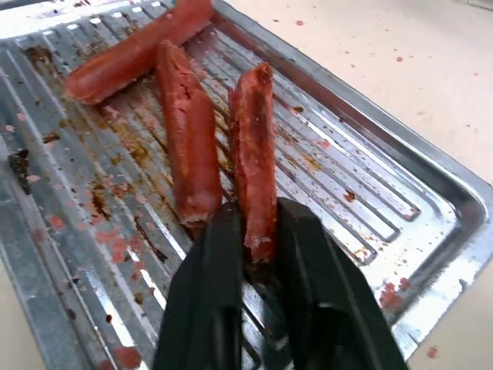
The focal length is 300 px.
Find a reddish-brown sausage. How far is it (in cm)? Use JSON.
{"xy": [112, 69], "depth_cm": 12.7}
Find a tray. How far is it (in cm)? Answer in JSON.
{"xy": [404, 210], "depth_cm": 10.6}
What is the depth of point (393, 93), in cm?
14.8
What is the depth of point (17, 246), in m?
0.093
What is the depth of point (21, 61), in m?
0.144
